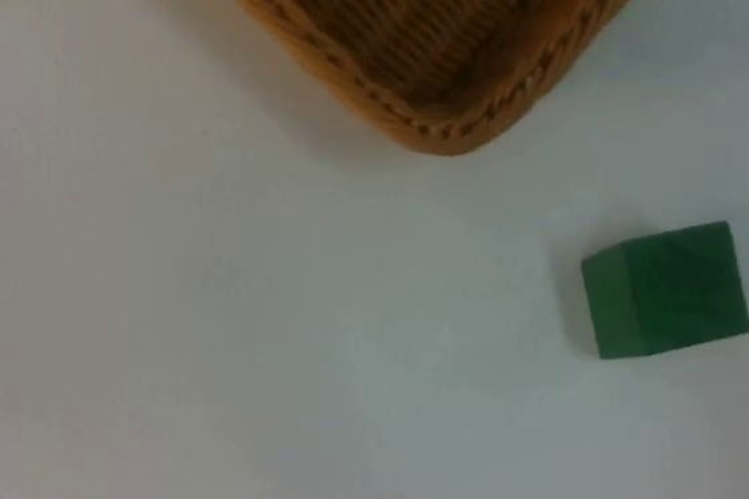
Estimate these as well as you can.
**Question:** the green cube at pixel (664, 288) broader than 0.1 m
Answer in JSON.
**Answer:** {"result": false}

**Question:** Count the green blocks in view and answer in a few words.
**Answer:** One green block

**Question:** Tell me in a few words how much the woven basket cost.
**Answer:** Can't tell from the photo

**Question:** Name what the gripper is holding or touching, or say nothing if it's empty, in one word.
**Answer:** Nothing

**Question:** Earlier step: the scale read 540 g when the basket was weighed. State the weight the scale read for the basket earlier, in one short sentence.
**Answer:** The scale read 540 g for the basket.

